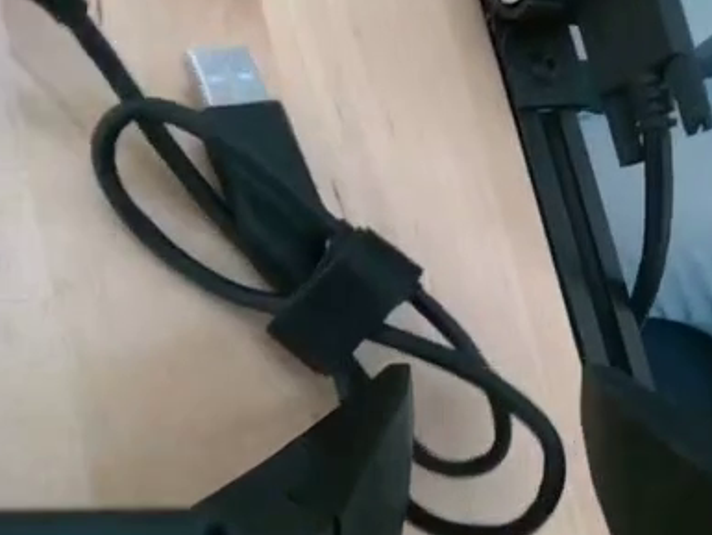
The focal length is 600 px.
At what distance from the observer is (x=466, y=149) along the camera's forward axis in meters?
0.145

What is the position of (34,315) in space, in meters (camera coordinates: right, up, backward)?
(-0.054, -0.008, -0.110)

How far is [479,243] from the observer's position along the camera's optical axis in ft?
0.462

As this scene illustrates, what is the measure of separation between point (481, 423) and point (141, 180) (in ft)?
0.282

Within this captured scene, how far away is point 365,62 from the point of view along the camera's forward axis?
0.464ft

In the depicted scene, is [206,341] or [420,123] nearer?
[206,341]

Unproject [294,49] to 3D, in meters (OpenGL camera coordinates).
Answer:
(-0.013, 0.048, -0.136)

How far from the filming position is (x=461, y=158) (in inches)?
5.68

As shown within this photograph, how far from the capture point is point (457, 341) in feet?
0.380

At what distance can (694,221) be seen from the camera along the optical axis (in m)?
0.436

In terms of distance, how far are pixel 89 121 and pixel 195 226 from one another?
0.026 metres

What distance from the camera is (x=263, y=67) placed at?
0.437 ft

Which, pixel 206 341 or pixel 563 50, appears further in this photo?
pixel 563 50

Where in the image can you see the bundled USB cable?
(294, 247)

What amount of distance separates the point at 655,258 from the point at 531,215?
3.2 cm

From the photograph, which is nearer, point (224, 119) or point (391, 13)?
point (224, 119)

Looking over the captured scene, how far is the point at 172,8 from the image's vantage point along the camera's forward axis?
130 mm

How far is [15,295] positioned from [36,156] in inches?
0.98
